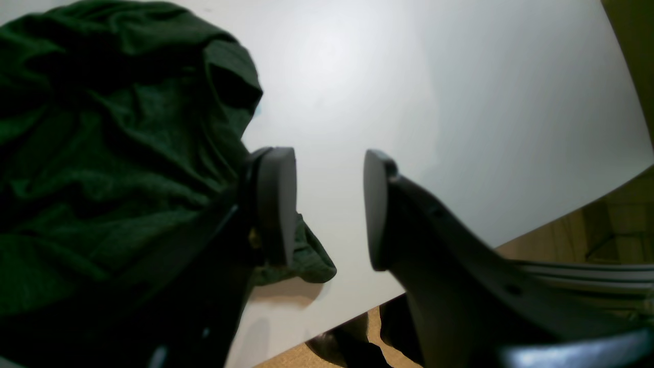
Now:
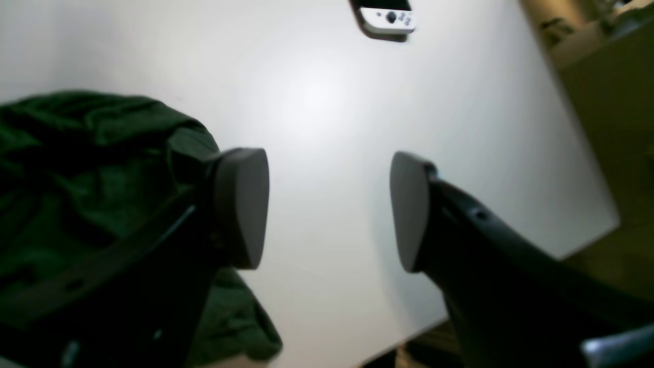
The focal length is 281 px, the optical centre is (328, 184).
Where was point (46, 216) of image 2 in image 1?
[87, 135]
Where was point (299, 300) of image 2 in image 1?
[348, 227]
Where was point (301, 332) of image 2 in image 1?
[351, 258]
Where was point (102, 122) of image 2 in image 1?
[127, 27]
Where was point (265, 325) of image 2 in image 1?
[317, 248]
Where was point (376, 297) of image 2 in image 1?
hidden
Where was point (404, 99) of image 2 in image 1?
[448, 17]
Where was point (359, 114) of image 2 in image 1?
[400, 32]
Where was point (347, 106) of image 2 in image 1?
[387, 23]
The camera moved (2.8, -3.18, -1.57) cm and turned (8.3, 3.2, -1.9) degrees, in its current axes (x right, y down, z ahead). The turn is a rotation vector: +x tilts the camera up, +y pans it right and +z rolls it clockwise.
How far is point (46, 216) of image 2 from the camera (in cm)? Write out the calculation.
In image 1: (87, 135)
Lens distortion: small
Corrected for the turn = (87, 135) rotated by (-8.3, -3.2, 1.9) degrees = (64, 166)
Parallax in y = 166 − 216 = -50 px
Pixels from centre = 166 − 184 = -18 px
Depth = (focal length × move down − pixels from centre × move ahead) ÷ parallax = (281 × (-3.18) − (-18) × (-1.57)) ÷ (-50) = (-893.58 − 28.26) ÷ (-50) = -921.84 ÷ (-50) = 18.4 cm
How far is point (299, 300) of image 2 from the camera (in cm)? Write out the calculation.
In image 1: (348, 227)
Lens distortion: small
Corrected for the turn = (348, 227) rotated by (-8.3, -3.2, 1.9) degrees = (330, 270)
Parallax in x = 330 − 299 = 31 px
Pixels from centre = 330 − 328 = 2 px
Depth = (focal length × move right − pixels from centre × move ahead) ÷ parallax = (281 × 2.8 − 2 × (-1.57)) ÷ 31 = (786.8 − (-3.14)) ÷ 31 = 789.94 ÷ 31 = 25.5 cm
